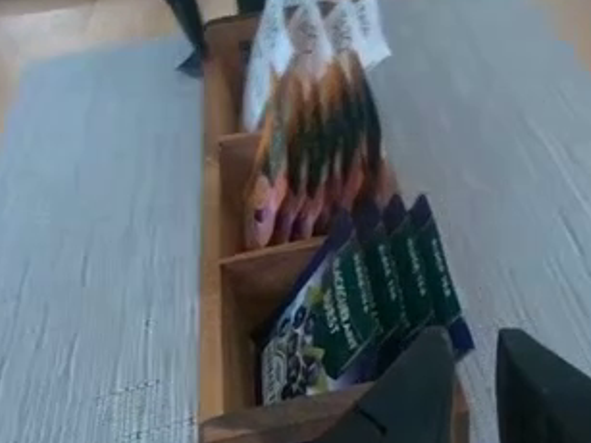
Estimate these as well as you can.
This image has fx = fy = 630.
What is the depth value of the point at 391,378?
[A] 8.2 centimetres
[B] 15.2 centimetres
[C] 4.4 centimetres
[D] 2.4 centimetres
[A] 8.2 centimetres

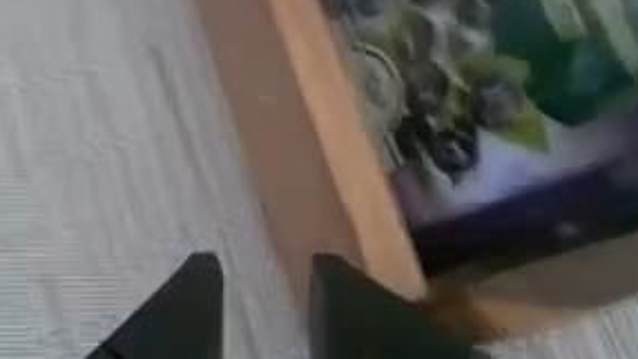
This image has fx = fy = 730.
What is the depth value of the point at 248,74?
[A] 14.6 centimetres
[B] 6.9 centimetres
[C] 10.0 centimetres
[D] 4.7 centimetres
[A] 14.6 centimetres

